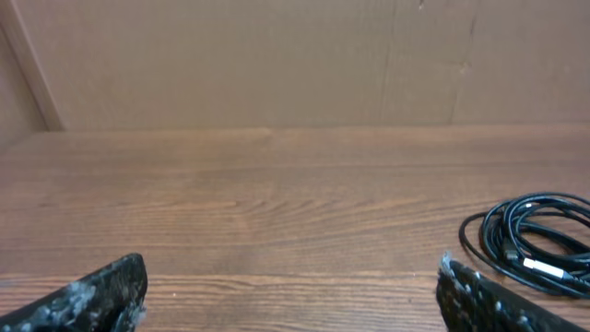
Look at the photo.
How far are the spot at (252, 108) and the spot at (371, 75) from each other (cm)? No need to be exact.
They're about 24 cm apart.
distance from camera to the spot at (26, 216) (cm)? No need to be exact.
39 cm, roughly.
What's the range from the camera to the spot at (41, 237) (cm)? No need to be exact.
Somewhere near 35 cm.
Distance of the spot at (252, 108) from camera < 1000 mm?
Yes
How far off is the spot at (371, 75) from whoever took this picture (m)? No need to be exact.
About 0.57 m.
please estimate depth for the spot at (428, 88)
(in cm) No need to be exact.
Looks like 58 cm.
